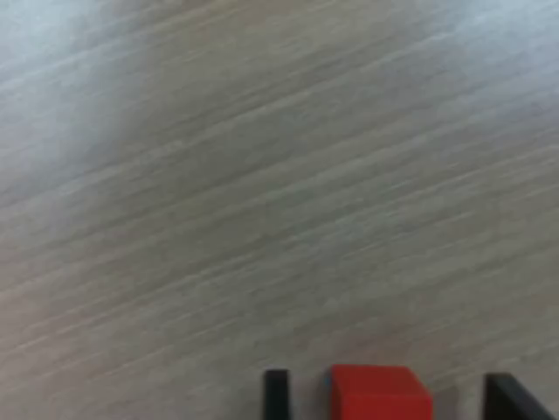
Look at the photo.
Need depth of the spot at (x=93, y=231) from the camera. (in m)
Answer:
0.171 m.
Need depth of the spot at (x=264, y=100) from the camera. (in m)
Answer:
0.170 m.
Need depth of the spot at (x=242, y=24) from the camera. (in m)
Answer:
0.169 m.
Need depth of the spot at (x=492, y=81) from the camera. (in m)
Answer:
0.170 m.
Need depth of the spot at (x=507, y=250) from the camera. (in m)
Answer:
0.172 m.
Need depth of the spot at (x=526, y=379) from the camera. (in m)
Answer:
0.173 m.
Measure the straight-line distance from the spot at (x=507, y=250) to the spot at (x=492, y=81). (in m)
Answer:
0.054 m.
